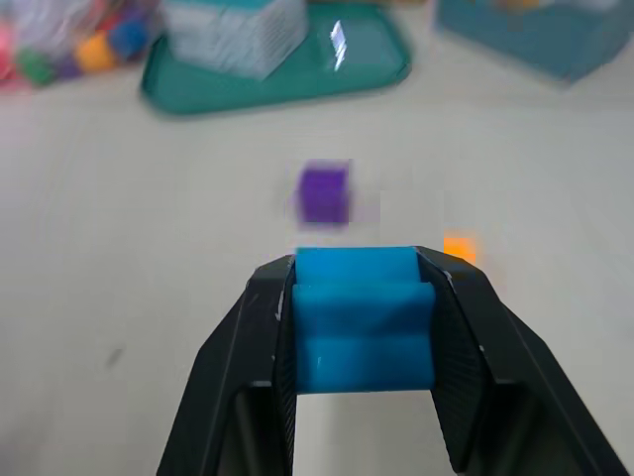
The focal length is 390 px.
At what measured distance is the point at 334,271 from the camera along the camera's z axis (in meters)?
0.084

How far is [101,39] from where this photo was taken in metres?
0.409

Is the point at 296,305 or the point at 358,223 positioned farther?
the point at 358,223

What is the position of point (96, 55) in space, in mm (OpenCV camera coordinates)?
(-240, -196, 419)

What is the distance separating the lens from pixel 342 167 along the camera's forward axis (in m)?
0.308

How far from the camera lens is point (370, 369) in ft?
0.253

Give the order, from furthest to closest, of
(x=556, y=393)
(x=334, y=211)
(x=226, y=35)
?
(x=226, y=35)
(x=334, y=211)
(x=556, y=393)

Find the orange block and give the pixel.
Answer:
[457, 248]

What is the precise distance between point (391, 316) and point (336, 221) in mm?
190

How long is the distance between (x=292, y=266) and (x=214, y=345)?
25mm

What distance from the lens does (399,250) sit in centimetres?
8.9

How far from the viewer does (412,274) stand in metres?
0.085

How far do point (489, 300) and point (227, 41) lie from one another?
0.407 meters

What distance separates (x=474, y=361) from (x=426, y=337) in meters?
0.018

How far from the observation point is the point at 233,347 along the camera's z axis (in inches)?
2.46

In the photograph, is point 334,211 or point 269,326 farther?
point 334,211

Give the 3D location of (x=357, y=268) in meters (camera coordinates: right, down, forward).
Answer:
(0.009, 0.008, 0.085)

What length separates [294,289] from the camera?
77 millimetres
